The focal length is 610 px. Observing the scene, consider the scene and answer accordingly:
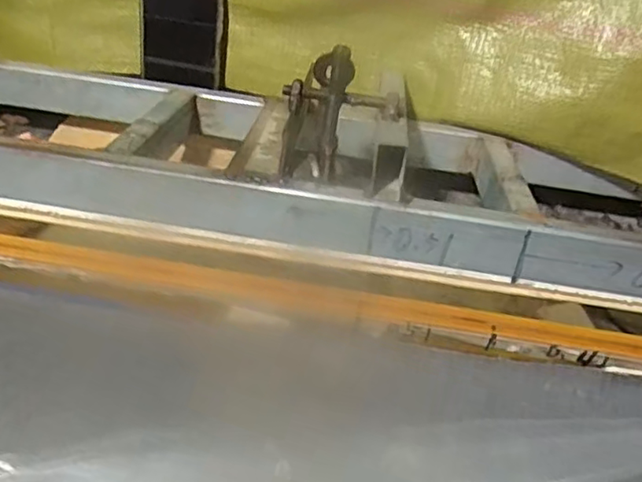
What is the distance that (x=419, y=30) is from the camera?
545 millimetres

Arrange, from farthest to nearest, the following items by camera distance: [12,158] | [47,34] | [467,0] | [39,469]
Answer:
[47,34]
[467,0]
[12,158]
[39,469]

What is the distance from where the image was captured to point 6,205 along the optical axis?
0.43 metres

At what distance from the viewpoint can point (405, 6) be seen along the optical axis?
537 millimetres

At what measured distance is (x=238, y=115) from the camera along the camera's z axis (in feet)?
1.87

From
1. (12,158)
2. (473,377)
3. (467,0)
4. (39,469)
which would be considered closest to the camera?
(39,469)

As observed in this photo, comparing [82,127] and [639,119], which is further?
[82,127]

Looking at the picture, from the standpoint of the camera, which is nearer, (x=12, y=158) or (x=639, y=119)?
(x=12, y=158)

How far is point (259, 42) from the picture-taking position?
595 millimetres

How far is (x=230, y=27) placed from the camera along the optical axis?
1.946 ft

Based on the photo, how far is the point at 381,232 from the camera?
1.325ft

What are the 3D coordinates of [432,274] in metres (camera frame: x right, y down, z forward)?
(0.077, 0.023, 0.421)

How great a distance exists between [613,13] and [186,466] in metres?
0.46

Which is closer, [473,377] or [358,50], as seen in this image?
[473,377]

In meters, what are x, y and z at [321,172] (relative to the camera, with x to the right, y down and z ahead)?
(0.000, -0.047, 0.417)

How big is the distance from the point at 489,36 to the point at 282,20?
0.19m

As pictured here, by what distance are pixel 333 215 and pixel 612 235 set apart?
18.1cm

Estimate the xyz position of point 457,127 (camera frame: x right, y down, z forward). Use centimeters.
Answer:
(12.6, -10.4, 55.9)

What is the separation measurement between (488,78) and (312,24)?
17.1cm

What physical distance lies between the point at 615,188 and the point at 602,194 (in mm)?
14

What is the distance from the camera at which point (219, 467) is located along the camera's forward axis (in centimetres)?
38.3

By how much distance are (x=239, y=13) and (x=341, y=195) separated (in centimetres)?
27.8

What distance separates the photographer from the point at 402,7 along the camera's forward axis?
0.54 m
